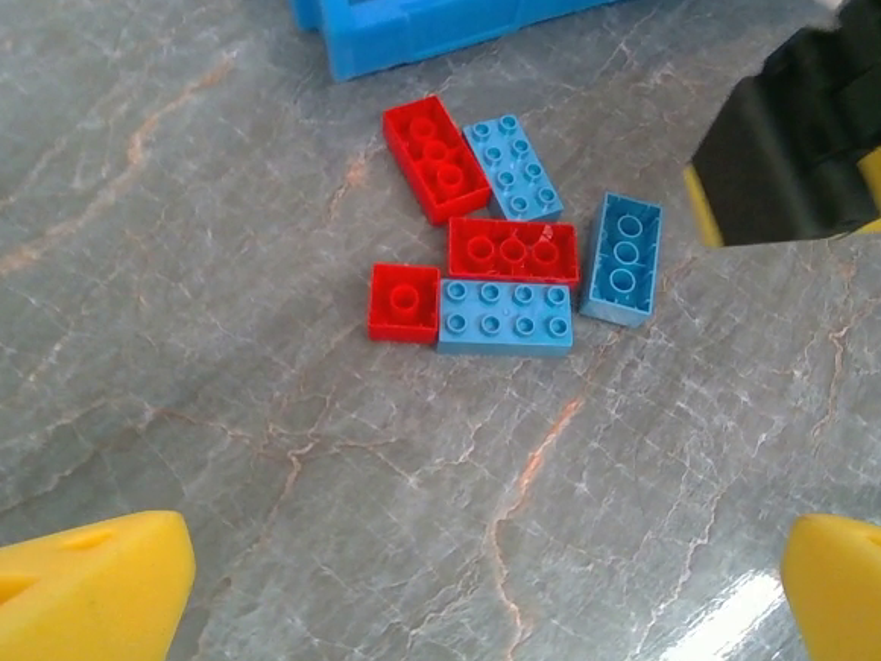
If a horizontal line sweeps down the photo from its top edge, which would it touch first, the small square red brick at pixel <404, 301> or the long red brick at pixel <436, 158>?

The long red brick

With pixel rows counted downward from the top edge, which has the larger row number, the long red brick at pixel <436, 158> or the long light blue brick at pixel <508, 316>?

The long light blue brick

